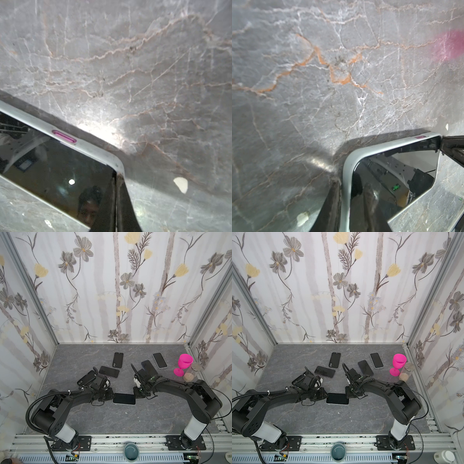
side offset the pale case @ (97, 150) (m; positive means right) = -0.014
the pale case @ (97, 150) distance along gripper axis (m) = 0.015
